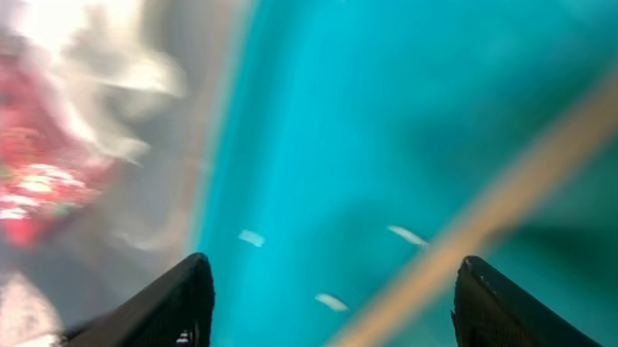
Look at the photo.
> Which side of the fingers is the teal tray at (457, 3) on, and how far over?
Something like 1.5 in to the right.
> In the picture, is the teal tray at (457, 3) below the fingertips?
No.
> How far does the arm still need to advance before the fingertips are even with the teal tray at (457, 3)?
About 2.4 in.
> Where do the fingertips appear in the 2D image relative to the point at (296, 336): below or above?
The fingertips appear above the point at (296, 336) in the 2D image.
